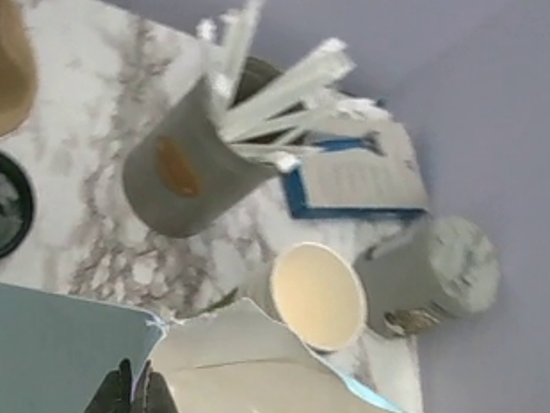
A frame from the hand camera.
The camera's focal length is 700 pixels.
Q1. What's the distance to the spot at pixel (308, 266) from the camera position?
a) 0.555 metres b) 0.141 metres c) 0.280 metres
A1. a

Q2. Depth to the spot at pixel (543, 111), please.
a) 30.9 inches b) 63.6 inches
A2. a

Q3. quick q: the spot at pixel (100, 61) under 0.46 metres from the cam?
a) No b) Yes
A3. a

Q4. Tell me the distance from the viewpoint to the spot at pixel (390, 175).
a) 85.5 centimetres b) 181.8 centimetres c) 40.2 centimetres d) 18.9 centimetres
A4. a

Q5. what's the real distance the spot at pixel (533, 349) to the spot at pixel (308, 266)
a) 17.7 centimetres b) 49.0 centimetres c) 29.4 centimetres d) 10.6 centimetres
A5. c

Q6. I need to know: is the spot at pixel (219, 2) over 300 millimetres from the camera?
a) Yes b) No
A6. a

